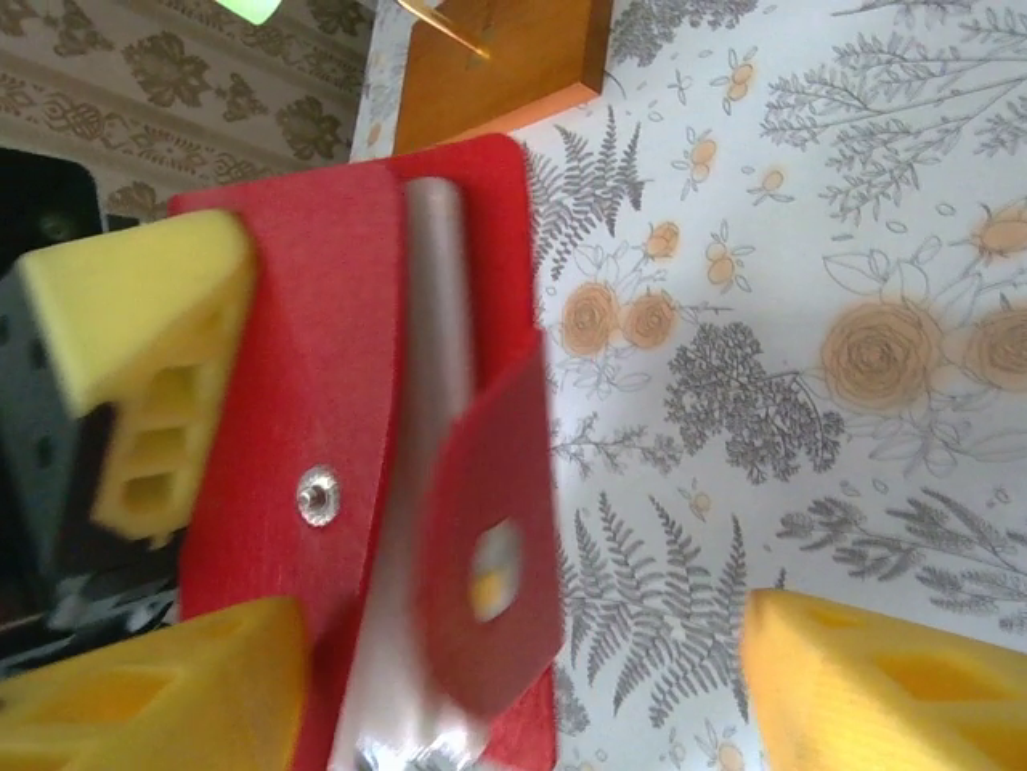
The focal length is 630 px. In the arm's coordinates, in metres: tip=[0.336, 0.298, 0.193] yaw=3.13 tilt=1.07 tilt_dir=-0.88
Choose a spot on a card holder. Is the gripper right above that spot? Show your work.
Card holder: pixel (305, 370)
Where the gripper would land: (932, 588)
Offset right in the picture ≈ -0.021 m
Offset up in the picture ≈ 0.040 m
Picture right, in the arm's axes = (cos(yaw), sin(yaw)) = (cos(3.13), sin(3.13)) = (-1.000, 0.012)
Picture up, in the arm's axes = (-sin(yaw), cos(yaw)) = (-0.012, -1.000)
Move = offset right × picture right + offset up × picture up = -0.021 × (-1.000, 0.012) + 0.040 × (-0.012, -1.000) = (0.021, -0.040) m
Goal = tip + move = (0.336, 0.298) + (0.021, -0.040) = (0.357, 0.258) m
Length of the move = √(0.021² + (-0.040)²) = 0.045 m
Lined up (within 0.02 m)? 0.045 ≥ 0.02, so no
